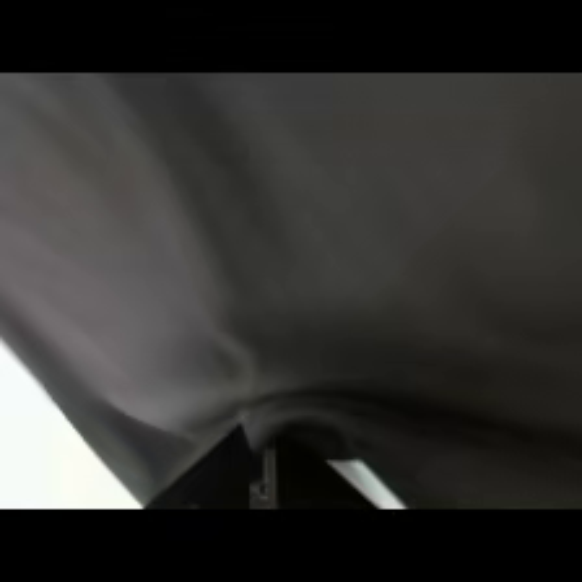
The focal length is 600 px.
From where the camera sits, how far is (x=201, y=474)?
14.9 centimetres

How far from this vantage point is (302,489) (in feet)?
0.464

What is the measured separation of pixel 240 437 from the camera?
0.581ft

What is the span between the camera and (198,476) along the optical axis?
147 millimetres
